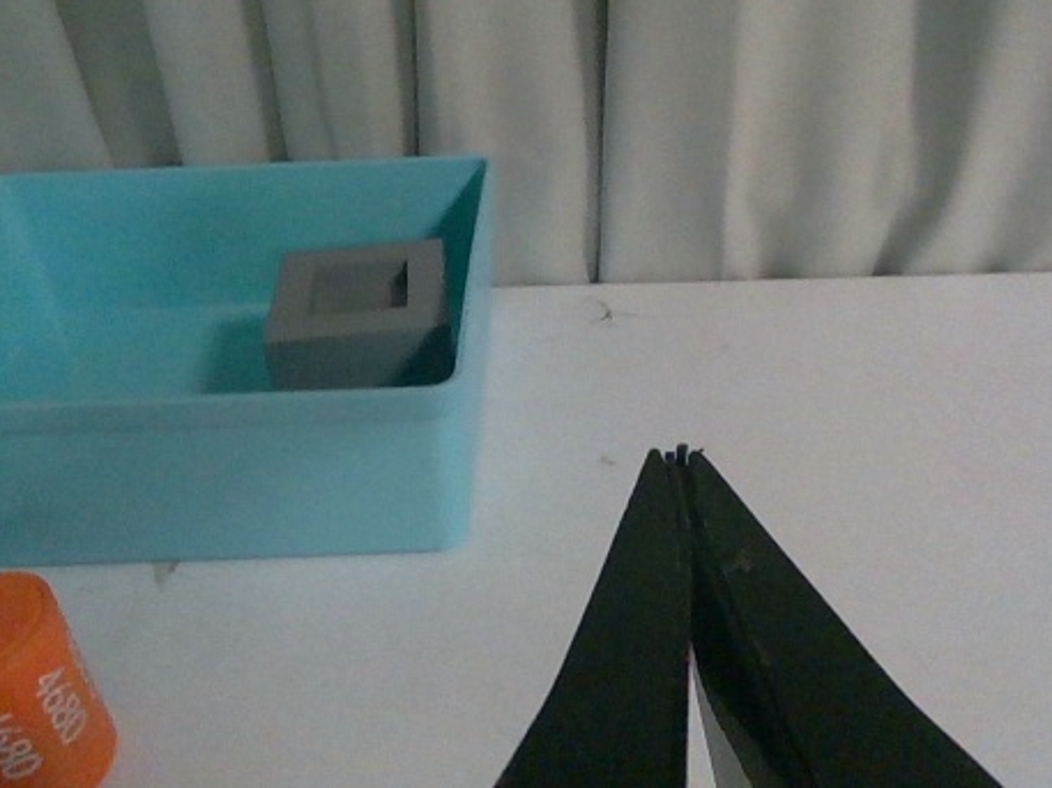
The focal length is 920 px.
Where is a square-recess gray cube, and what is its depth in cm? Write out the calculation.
Pixel: (357, 316)
Edges: (265, 325), (444, 310)
Size in the image = √((444 - 265)² + (325 - 310)²) = 180 px
Real size ≈ 8.8 cm
Depth = focal length · real size / size in the image = 920 · 8.8 / 180 = 45.0 cm
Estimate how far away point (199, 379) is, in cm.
54.6
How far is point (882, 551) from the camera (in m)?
0.42
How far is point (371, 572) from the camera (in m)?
0.42
